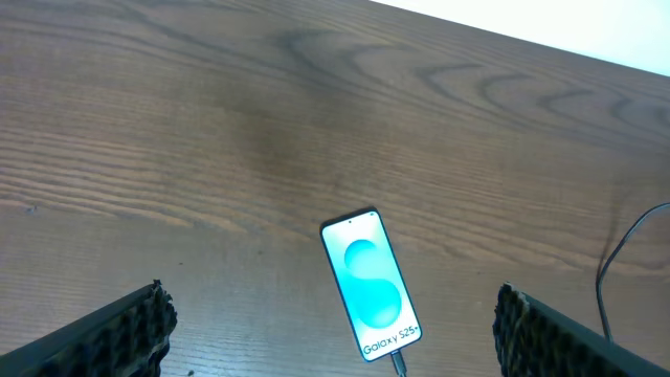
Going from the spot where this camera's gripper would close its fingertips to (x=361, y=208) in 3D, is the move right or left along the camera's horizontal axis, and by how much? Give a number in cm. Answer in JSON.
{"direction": "right", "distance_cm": 3.0}

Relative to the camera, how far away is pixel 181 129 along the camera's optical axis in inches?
15.53

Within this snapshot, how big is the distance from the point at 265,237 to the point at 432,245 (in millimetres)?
206

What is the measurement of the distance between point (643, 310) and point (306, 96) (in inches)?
21.68

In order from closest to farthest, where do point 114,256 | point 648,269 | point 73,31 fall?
point 114,256
point 73,31
point 648,269

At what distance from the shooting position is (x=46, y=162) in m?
0.356

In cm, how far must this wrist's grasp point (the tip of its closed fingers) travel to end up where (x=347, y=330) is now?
31.3

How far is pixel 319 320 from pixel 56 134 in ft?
1.155

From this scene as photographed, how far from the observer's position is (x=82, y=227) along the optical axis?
34.9cm

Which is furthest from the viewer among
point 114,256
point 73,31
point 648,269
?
point 648,269

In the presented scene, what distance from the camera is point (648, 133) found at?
55.5cm

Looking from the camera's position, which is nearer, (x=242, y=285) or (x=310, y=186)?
(x=242, y=285)

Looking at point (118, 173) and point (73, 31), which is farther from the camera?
point (73, 31)

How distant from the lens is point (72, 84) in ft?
1.246

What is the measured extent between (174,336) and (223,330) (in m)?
0.048

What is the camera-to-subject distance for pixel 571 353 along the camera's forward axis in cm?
6.6

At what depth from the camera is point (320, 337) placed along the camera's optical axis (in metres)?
0.374

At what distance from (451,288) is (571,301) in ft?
0.579

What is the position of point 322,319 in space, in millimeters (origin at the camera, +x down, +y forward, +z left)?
(146, 379, 17)

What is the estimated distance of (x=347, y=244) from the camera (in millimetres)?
394

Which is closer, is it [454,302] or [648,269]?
[454,302]

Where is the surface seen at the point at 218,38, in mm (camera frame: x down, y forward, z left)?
(-191, 430, 152)

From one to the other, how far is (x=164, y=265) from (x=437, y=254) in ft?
1.031

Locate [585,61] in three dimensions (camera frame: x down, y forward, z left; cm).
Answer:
(-21.3, 56.2, -41.3)

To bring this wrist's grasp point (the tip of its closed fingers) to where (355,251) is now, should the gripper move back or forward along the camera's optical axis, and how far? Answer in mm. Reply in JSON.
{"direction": "forward", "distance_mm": 297}

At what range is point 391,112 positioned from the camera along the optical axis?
457 mm

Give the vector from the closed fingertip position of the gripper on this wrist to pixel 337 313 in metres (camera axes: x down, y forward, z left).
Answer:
(0.107, 0.289, 0.000)
